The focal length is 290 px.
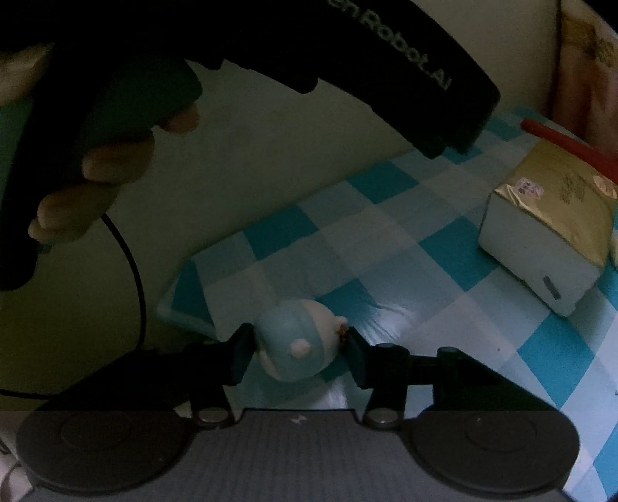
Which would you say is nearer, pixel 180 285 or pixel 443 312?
pixel 443 312

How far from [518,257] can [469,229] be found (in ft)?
0.18

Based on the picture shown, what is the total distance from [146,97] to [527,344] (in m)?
0.23

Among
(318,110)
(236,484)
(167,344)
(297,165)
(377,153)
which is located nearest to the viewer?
(236,484)

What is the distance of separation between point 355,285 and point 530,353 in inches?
5.19

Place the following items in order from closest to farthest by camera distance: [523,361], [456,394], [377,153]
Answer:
[456,394] → [523,361] → [377,153]

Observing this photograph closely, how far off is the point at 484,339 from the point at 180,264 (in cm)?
25.3

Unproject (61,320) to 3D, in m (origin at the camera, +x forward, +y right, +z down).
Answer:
(0.216, -0.247, 0.056)

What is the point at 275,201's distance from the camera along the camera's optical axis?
25.5 cm

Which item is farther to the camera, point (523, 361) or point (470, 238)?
point (470, 238)

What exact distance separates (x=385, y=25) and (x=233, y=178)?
200 millimetres

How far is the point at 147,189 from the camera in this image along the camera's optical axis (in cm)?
18.9

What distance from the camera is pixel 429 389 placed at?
0.464ft

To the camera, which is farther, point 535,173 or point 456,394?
point 535,173

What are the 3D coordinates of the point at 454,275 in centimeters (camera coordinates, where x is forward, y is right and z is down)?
(18.2, 10.8, 0.7)

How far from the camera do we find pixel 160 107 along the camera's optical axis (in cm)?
7.3

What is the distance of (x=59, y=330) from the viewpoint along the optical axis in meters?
0.22

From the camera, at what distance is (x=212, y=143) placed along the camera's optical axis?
192mm

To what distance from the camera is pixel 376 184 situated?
25.6cm

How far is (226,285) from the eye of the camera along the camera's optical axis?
0.22 metres

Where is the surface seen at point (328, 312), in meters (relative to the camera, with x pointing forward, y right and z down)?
(0.142, 0.013, 0.023)

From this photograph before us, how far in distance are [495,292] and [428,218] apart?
0.272ft

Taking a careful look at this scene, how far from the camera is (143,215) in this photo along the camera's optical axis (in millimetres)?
202
